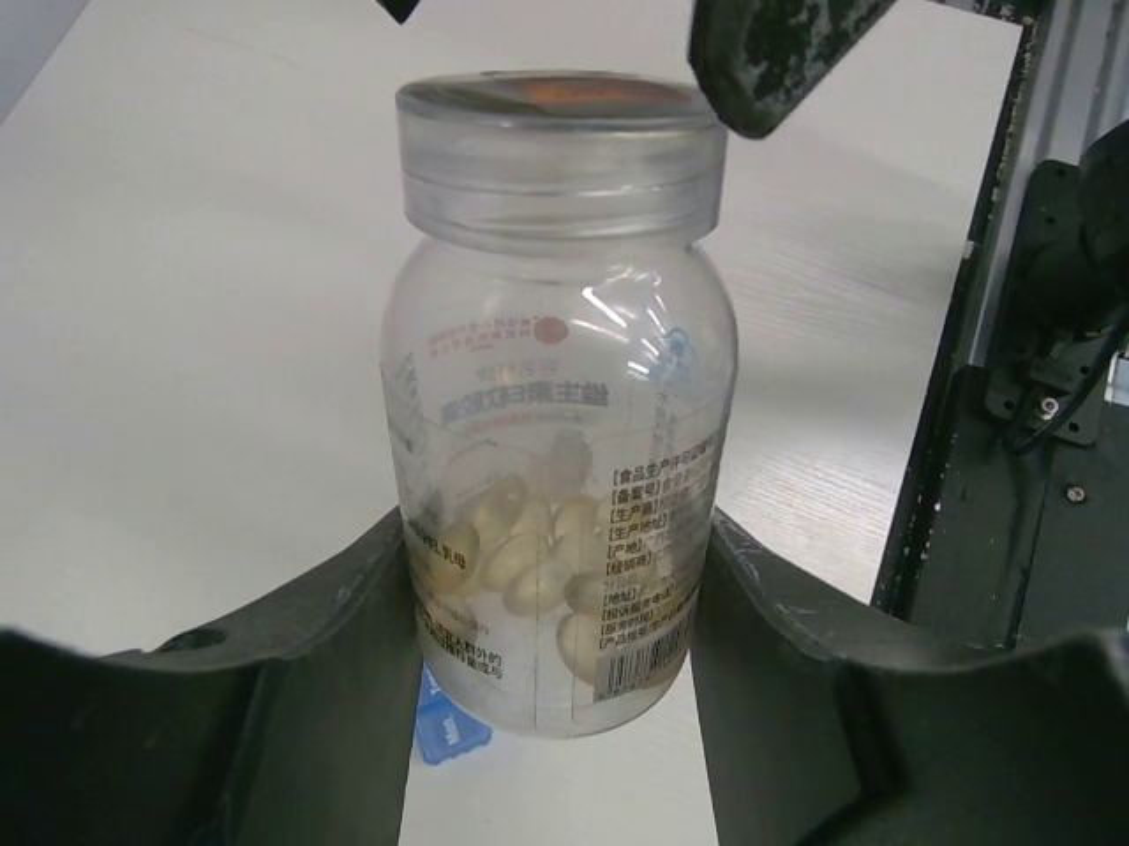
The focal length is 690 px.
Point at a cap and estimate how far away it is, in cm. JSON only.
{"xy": [551, 154], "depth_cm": 6.6}
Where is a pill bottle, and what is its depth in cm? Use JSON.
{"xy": [558, 333], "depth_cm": 7.5}
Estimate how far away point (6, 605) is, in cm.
42.1
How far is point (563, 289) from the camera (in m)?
0.073
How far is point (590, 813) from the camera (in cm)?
38.1
